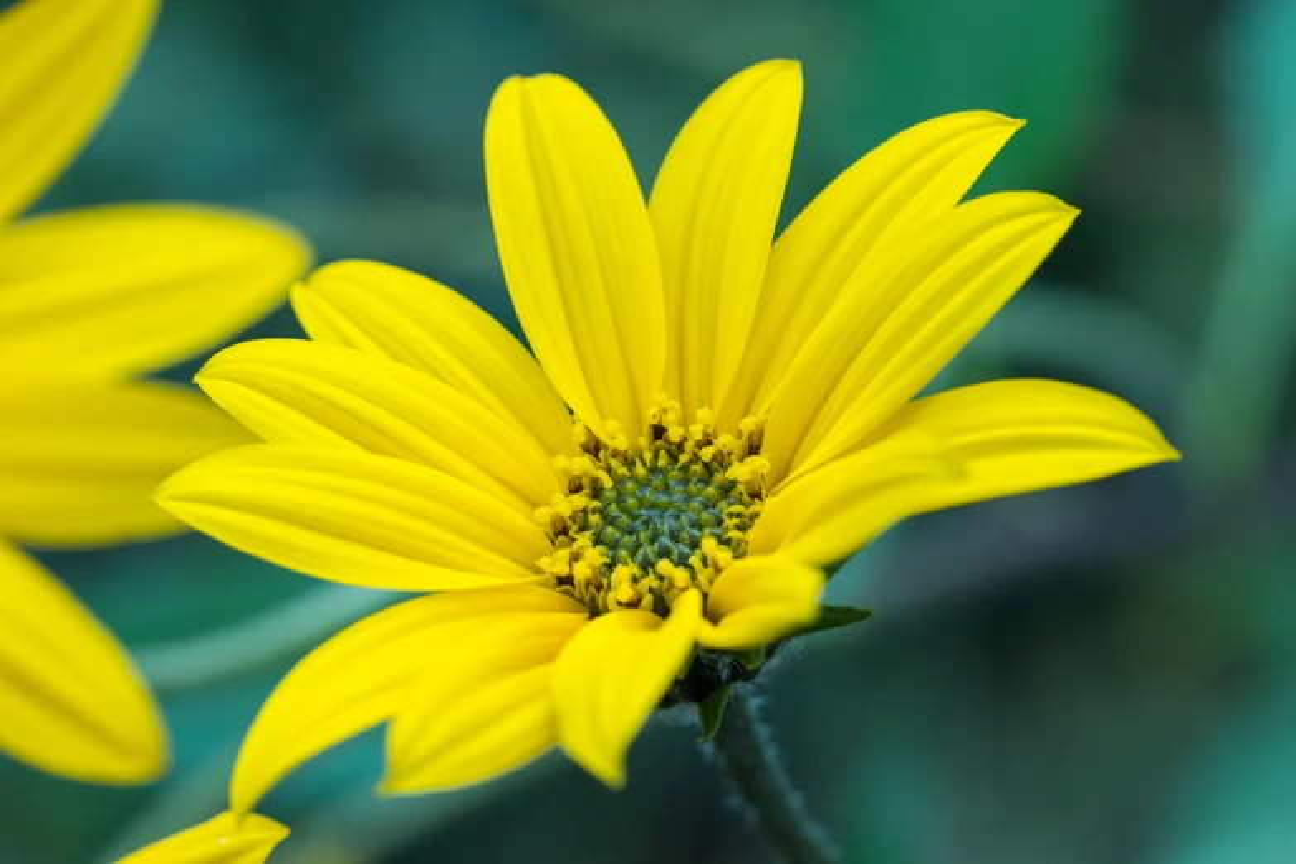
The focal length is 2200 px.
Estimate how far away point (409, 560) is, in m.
0.138
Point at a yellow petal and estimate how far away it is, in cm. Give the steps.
Pixel: (356, 517)
Edges: (164, 484), (548, 550)
Span in pixels = sqrt((548 - 164)**2 + (550 - 484)**2) = 390 px
Real span ~ 2.4 cm
Depth = focal length * real span / span in pixels = 2200 * 2.4 / 390 = 13.5 cm
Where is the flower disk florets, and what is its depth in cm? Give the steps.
Pixel: (652, 510)
Edges: (548, 580), (760, 439)
Span in pixels = sqrt((760 - 548)**2 + (580 - 439)**2) = 255 px
Real span ~ 1.7 cm
Depth = focal length * real span / span in pixels = 2200 * 1.7 / 255 = 14.7 cm
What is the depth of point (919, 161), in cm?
13.9
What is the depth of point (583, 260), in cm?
14.9
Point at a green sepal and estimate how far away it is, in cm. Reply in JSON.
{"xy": [836, 618], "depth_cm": 12.9}
